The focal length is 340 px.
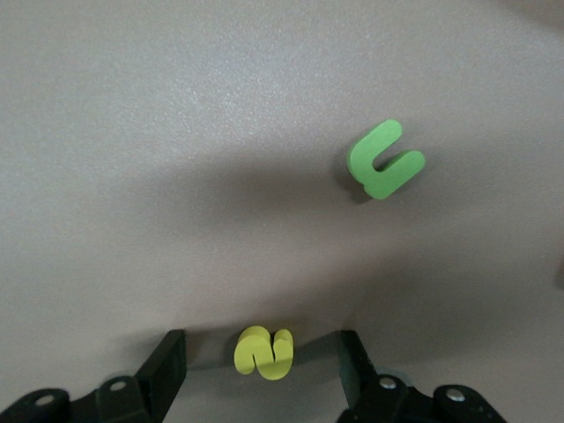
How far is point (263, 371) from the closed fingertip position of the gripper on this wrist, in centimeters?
2.1

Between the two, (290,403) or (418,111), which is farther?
(290,403)

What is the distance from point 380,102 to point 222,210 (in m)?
0.075

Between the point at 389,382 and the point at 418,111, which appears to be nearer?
the point at 389,382

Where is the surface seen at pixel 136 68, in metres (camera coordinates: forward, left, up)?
(0.128, 0.056, 0.055)

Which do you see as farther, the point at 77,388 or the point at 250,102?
the point at 77,388

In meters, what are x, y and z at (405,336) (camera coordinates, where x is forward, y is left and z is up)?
(0.149, -0.053, -0.053)

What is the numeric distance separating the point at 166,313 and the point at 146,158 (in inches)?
2.60

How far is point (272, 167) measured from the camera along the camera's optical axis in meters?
0.135

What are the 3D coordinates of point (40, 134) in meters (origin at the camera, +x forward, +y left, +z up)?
(0.132, 0.096, 0.032)

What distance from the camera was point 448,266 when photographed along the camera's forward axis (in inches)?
5.64

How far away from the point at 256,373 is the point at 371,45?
14.4 centimetres

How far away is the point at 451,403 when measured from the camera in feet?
0.321

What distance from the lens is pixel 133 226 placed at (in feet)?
0.457

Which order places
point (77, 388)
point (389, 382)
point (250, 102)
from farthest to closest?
point (77, 388) → point (250, 102) → point (389, 382)

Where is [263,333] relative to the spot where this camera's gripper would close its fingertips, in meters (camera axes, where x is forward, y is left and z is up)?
(-0.020, -0.001, 0.012)

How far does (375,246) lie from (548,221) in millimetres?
72

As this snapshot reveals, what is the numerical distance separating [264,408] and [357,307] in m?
0.064

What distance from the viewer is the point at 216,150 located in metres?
0.134

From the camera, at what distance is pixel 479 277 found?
14.4 centimetres

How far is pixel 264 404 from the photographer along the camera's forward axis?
155mm

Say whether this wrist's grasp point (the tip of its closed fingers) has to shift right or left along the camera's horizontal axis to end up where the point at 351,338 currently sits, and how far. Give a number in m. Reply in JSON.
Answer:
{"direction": "right", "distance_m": 0.039}

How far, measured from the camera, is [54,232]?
140 millimetres

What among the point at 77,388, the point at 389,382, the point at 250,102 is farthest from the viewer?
the point at 77,388

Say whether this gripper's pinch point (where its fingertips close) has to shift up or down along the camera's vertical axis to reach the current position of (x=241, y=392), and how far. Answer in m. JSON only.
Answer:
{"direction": "down", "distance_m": 0.018}

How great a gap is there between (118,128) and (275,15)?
7.3 cm

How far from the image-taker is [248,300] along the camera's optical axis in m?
0.146
